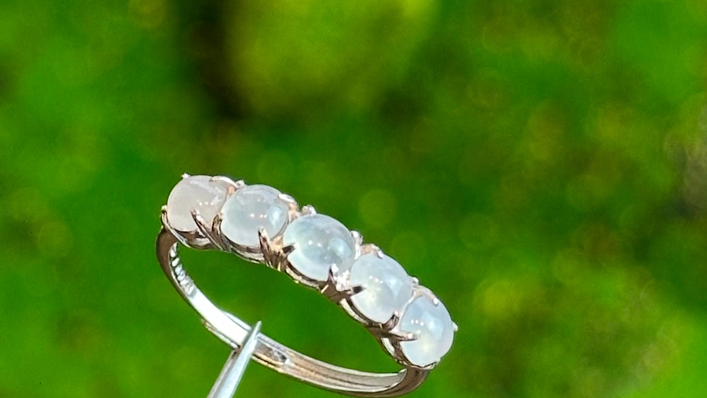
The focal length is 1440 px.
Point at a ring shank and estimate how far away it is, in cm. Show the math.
Position in the image: (274, 348)
Opposite edges: (156, 255), (406, 393)
Span in pixels = sqrt((406 - 156)^2 + (393 - 255)^2) = 286 px
True span ≈ 2.0 cm
Depth = focal length * true span / span in pixels = 1440 * 2.0 / 286 = 10.1 cm
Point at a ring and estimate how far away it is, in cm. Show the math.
Position in the image: (310, 266)
Opposite edges: (168, 202), (439, 358)
Span in pixels = sqrt((439 - 168)^2 + (358 - 202)^2) = 313 px
True span ≈ 1.9 cm
Depth = focal length * true span / span in pixels = 1440 * 1.9 / 313 = 8.7 cm
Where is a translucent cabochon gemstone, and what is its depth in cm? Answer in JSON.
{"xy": [319, 246], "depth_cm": 8.8}
